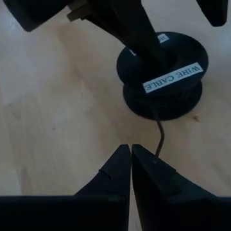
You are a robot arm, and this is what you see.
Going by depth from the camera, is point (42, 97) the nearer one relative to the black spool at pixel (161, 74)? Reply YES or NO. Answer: NO.
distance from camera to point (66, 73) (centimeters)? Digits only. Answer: 22.5
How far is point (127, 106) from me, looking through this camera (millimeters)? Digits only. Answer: 186
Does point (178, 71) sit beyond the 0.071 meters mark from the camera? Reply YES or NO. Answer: YES.
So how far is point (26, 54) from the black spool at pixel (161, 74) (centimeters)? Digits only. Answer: 18.6
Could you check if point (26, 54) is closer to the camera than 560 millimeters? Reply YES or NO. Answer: YES.
